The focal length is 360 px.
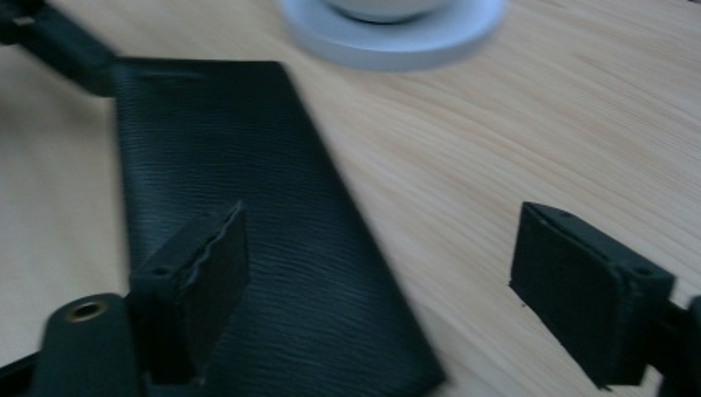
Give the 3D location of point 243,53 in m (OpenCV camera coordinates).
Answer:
(-0.073, -0.100, 0.248)

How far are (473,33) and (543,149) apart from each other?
0.315ft

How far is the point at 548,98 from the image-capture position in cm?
22.2

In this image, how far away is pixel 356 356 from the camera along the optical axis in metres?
0.123

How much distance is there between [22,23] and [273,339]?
18.5 cm

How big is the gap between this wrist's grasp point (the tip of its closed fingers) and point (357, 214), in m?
0.046

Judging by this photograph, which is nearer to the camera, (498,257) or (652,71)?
(498,257)

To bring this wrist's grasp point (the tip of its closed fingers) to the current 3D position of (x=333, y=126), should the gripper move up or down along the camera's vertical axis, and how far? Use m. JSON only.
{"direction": "up", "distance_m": 0.048}

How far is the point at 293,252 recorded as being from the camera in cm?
14.4

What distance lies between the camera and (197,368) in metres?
0.066

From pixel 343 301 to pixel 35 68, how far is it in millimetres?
262

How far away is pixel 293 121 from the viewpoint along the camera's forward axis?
0.613ft

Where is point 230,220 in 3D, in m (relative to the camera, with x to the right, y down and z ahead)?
(-0.028, 0.005, 0.084)

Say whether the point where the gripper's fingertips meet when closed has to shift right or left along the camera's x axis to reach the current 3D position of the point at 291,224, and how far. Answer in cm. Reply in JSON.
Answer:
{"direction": "left", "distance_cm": 3.3}

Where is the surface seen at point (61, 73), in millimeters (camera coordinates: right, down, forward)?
(-145, -63, 180)

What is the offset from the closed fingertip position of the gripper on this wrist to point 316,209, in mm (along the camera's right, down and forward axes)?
(-23, -2, 44)

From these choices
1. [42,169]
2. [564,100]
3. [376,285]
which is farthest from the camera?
[564,100]

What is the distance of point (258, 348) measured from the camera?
12.4 cm

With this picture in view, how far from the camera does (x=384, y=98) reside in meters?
0.222

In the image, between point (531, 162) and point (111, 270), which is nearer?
point (111, 270)

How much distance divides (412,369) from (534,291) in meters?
0.056

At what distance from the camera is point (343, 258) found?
0.471 feet

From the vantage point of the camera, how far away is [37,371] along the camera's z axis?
4.8 cm

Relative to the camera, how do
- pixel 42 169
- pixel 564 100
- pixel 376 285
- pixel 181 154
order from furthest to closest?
1. pixel 564 100
2. pixel 42 169
3. pixel 181 154
4. pixel 376 285

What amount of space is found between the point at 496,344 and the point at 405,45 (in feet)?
0.591

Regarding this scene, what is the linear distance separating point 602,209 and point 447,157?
7.9cm
